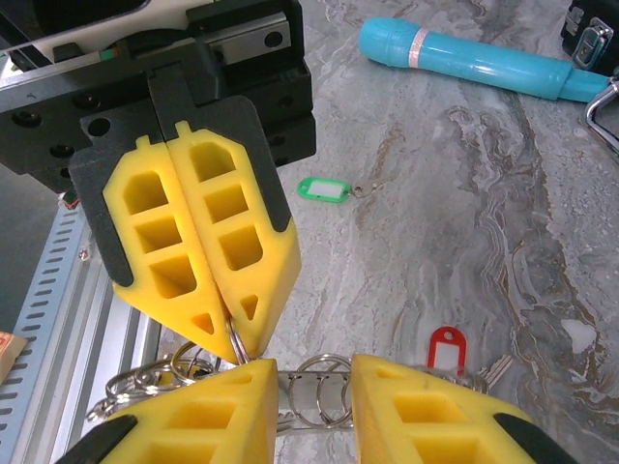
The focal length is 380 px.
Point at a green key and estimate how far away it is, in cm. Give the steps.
Position in the image: (322, 189)
Opposite edges: (297, 186), (350, 193)
Apparent size = sqrt((350 - 297)^2 + (193 - 186)^2) = 53 px
True size ≈ 4.9 cm
Depth = focal length * true size / apparent size = 380 * 4.9 / 53 = 35.1 cm
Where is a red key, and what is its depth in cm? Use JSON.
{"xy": [446, 348], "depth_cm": 24.8}
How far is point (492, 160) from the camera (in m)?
0.320
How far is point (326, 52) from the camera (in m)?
0.451
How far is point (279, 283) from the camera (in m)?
0.103
